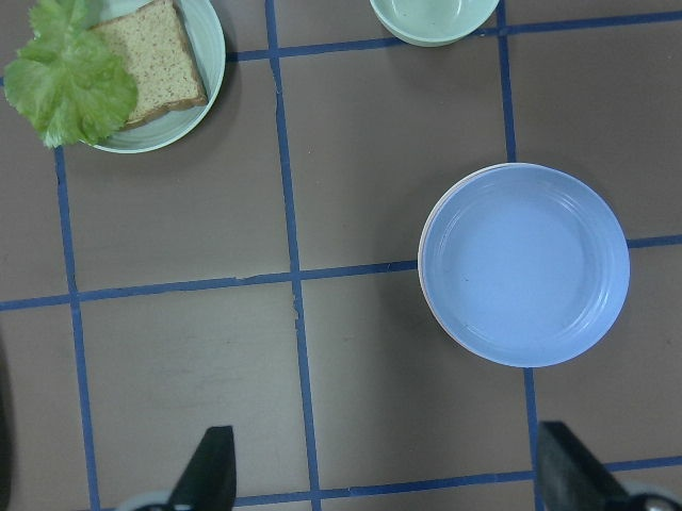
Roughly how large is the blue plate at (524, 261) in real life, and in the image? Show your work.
Actual size ≈ 21.8 cm
Edges: (425, 225), (622, 304)
Size in pixels = √((622 - 425)² + (304 - 225)²) = 212 px
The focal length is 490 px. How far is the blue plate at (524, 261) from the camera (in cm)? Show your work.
Distance from the camera = focal length × actual size / size in pixels = 490 × 21.8 / 212 = 50.4 cm
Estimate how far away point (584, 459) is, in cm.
12.2
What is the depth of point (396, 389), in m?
0.540
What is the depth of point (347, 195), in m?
0.536
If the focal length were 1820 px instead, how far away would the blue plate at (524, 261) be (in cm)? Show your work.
Distance from the camera = focal length × actual size / size in pixels = 1820 × 21.8 / 212 = 187.2 cm
